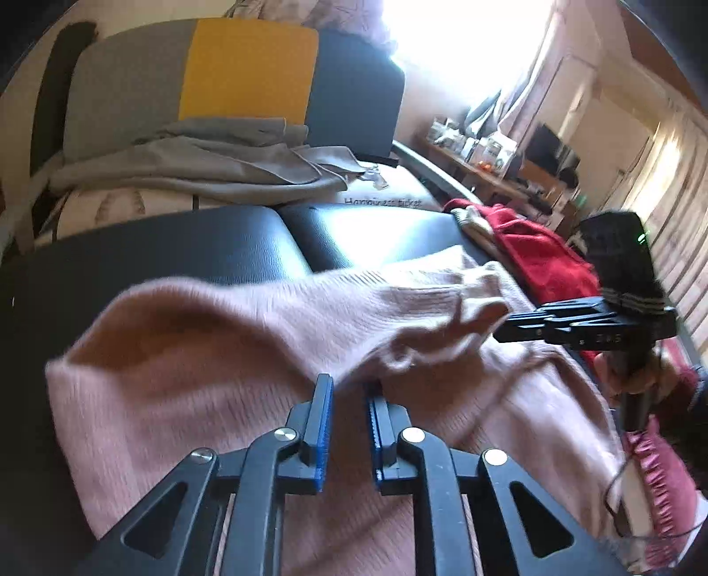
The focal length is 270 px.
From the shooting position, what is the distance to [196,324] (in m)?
0.14

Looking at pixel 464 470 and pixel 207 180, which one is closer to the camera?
pixel 464 470

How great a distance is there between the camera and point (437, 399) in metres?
0.16

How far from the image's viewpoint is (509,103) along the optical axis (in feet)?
3.39

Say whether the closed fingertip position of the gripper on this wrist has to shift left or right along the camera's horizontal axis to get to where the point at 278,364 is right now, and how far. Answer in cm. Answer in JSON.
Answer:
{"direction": "left", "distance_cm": 3.9}

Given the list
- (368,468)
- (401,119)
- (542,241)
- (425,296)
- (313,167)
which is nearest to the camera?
(368,468)

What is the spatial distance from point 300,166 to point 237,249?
42.4 centimetres

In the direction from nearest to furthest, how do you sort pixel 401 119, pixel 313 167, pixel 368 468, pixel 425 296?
1. pixel 368 468
2. pixel 425 296
3. pixel 313 167
4. pixel 401 119

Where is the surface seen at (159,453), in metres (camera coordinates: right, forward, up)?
(-0.095, 0.097, -0.074)

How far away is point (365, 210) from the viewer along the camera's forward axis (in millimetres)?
368

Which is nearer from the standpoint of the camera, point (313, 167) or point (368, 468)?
point (368, 468)

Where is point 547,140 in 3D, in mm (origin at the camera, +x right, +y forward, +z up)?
(1723, 1540, 1443)

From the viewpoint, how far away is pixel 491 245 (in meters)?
0.42

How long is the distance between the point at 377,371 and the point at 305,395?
1.59 inches

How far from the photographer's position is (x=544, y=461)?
0.14m

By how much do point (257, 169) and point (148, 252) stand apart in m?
0.36

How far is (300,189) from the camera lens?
517mm

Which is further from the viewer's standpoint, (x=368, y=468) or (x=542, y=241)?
(x=542, y=241)

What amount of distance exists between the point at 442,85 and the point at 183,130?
1.27m

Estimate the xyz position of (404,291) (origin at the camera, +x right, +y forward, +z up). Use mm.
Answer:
(39, 188, 10)

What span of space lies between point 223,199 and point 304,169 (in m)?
0.21

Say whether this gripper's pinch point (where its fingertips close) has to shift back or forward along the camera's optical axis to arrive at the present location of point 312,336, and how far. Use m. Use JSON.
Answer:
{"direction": "forward", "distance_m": 0.027}

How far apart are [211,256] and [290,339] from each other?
136 mm

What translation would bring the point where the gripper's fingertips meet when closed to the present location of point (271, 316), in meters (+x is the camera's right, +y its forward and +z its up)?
(-0.045, 0.026, 0.029)

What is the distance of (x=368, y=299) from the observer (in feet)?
0.61

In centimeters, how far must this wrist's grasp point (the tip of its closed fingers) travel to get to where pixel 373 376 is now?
1.4

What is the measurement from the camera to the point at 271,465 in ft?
0.21
